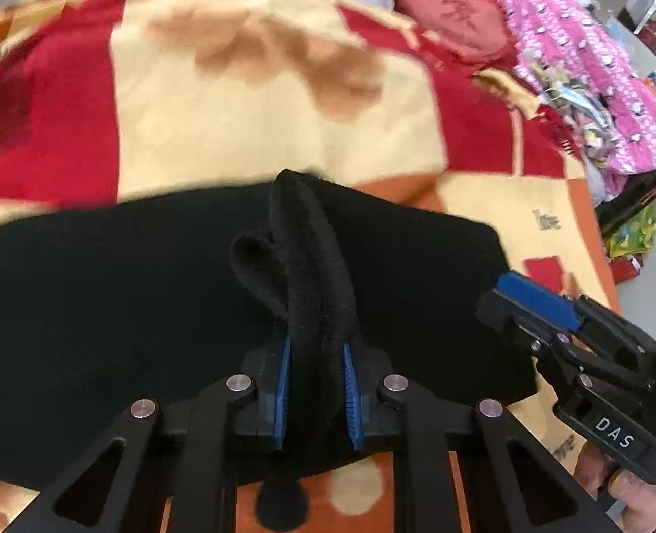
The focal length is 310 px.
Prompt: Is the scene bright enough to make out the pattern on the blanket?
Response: Yes, the lighting is bright enough to see the blanket's pattern clearly.

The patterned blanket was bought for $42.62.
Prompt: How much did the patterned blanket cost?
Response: $42.62

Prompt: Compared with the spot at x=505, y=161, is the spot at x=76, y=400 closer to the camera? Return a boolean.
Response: true

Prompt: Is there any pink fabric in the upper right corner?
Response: Yes, there is.

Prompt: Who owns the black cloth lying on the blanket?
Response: I can't tell from the photo who owns the black cloth.

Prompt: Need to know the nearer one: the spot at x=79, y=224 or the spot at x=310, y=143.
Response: the spot at x=79, y=224

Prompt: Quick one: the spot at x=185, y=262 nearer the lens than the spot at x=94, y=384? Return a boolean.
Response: false

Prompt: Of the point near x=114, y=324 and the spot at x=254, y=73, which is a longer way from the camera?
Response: the spot at x=254, y=73

